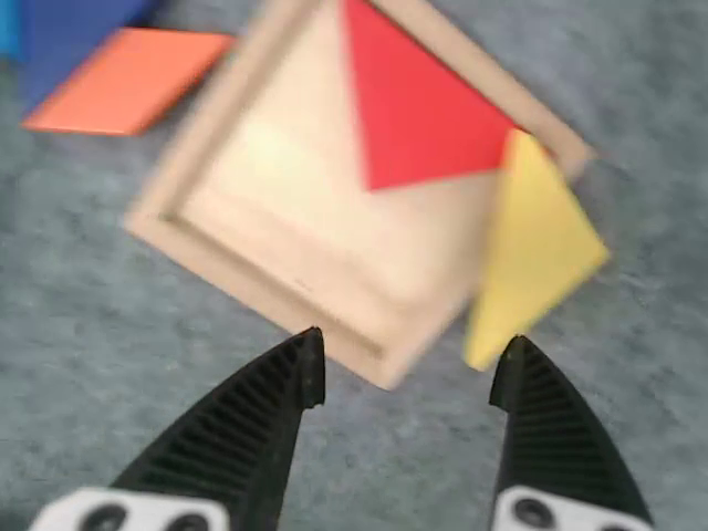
[request] What's the distance between pixel (209, 148) and the red triangle near (426, 116), in cm? No need to be exact. Answer in JSON.
[reply] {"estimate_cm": 8}
[request] quick check: pixel (293, 328) or pixel (489, 77) closer to cam? Answer in JSON.
[reply] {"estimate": "pixel (489, 77)"}
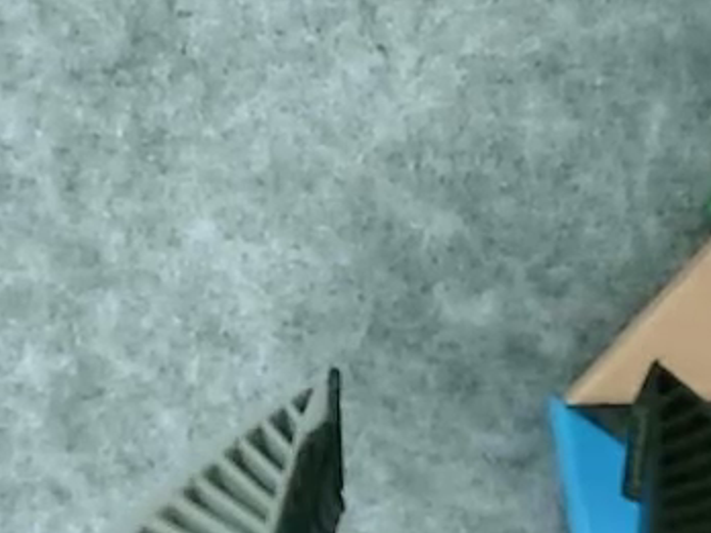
[request] What's the distance between pixel (585, 41) and pixel (338, 235), in cm? No need to be exact. Answer in JSON.
[reply] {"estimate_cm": 5}
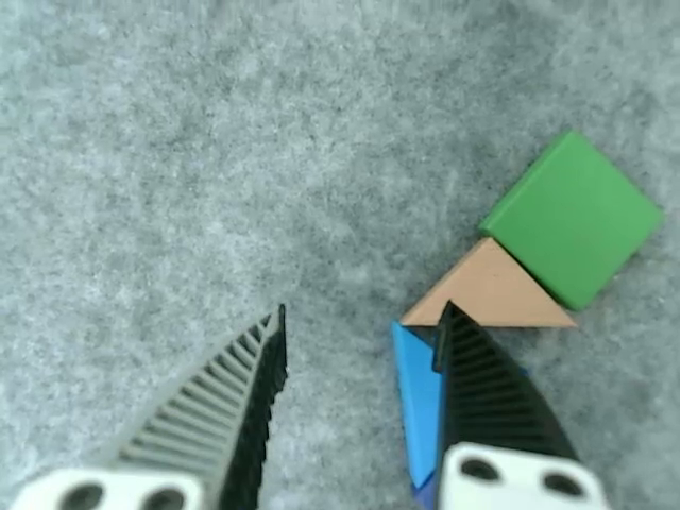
[request] What's the distance between the light blue triangle near (417, 408) and the tan triangle near (491, 296), in cm? No need to be exact. Answer in JSON.
[reply] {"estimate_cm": 4}
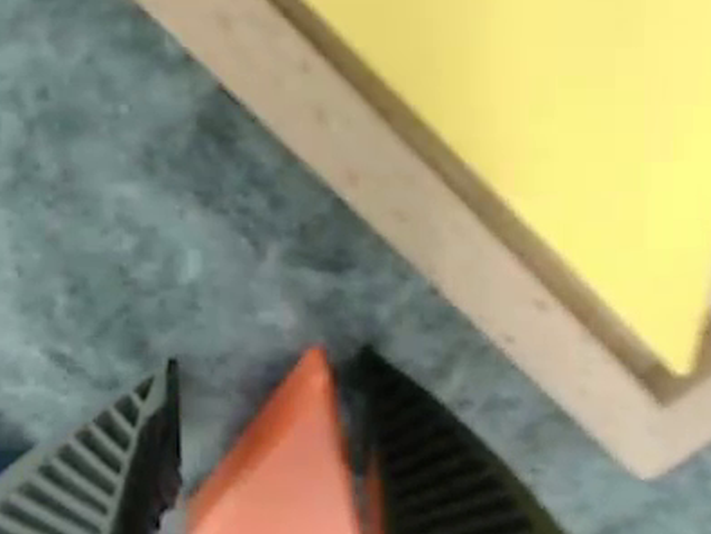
[request] What's the distance between the yellow triangle near (540, 26) and pixel (565, 260), in cm? No need to be exact. Answer in JSON.
[reply] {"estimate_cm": 3}
